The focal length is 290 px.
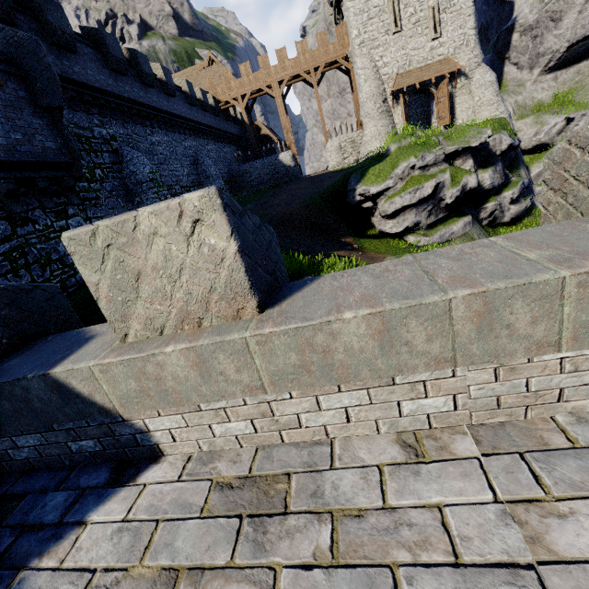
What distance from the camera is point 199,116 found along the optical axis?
2764 centimetres

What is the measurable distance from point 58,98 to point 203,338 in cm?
1163

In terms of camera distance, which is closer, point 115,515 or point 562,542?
point 562,542

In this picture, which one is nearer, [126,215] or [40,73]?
[126,215]

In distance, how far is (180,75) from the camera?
1795 inches

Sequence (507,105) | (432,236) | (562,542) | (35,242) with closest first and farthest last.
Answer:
(562,542) < (35,242) < (432,236) < (507,105)

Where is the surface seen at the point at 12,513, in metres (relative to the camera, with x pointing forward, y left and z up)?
(2.53, 2.43, -1.89)

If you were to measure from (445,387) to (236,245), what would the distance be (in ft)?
5.83

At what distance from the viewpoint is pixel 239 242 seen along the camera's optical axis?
2.12 meters

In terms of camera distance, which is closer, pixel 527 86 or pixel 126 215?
pixel 126 215

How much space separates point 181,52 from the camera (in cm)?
7538

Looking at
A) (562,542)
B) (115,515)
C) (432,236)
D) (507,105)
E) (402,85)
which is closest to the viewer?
(562,542)

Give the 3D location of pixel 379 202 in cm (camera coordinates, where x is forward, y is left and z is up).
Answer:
(1806, -522, 567)

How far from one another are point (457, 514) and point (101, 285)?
113 inches

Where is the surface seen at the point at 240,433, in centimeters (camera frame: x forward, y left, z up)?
(245, 45, -116)

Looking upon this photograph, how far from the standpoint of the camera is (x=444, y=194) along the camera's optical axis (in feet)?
58.6

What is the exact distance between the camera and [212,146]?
30516mm

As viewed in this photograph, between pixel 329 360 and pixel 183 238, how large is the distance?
1348mm

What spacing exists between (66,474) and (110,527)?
1.05m

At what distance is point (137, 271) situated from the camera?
2264 millimetres

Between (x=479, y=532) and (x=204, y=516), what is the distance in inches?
66.6

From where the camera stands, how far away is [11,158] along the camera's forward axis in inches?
310

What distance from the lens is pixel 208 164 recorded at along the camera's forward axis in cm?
2642
